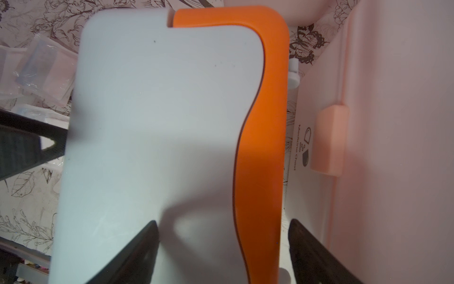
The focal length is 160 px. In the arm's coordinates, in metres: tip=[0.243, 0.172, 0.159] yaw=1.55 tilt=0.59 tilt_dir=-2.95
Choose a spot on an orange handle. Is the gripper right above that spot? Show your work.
Orange handle: pixel (263, 122)
Where the gripper would land: (223, 230)
Error right in the image ≈ 0.023 m
Error up in the image ≈ 0.059 m
Image right, in the arm's axes = (cos(yaw), sin(yaw)) = (cos(1.55), sin(1.55)) = (0.021, 1.000)
Image up, in the arm's axes = (-sin(yaw), cos(yaw)) = (-1.000, 0.021)
Move = error right × image right + error up × image up = 0.023 × (0.021, 1.000) + 0.059 × (-1.000, 0.021) = (-0.059, 0.024) m
Target = tip + move = (0.243, 0.172) + (-0.059, 0.024) = (0.184, 0.196) m
Distance to move = √((-0.059)² + 0.024²) = 0.064 m
Lined up (within 0.02 m)? 0.064 ≥ 0.02, so no
